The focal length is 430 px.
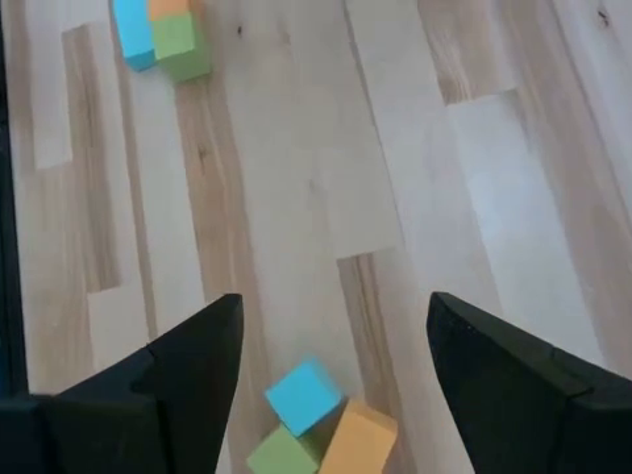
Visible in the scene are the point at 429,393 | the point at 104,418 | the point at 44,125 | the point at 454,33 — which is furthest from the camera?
the point at 44,125

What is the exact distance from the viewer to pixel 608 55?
26.1cm

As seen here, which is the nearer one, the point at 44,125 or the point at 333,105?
the point at 333,105

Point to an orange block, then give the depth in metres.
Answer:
(357, 441), 0.222 metres

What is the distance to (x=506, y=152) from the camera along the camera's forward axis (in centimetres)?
26.2

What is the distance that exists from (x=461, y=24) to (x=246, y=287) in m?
0.220

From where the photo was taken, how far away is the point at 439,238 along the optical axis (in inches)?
10.25

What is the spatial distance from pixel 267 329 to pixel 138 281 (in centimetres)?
9.8

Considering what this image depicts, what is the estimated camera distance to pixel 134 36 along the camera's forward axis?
0.298 metres

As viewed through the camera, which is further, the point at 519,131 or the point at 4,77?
the point at 4,77

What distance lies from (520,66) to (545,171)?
2.71 inches

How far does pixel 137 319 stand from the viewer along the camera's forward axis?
0.284 metres

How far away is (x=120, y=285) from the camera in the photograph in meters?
0.289

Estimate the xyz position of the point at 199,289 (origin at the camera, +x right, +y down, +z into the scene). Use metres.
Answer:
(-0.078, 0.035, 0.280)

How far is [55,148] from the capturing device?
1.033 ft

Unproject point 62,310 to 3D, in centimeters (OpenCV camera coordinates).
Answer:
(-18.1, 5.2, 29.4)

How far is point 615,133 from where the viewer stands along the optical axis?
25.4 cm

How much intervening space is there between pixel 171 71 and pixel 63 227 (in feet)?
0.453
